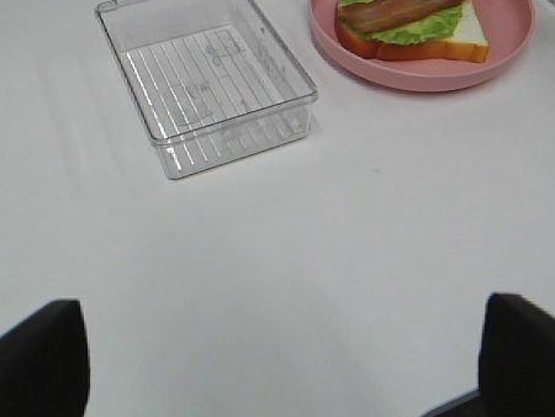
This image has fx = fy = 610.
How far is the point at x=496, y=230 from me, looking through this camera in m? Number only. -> 0.439
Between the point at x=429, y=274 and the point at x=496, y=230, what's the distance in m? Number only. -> 0.065
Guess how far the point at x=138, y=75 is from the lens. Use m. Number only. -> 0.549
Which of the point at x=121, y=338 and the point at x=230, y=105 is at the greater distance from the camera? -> point at x=230, y=105
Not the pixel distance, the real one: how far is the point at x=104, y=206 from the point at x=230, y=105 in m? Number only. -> 0.141
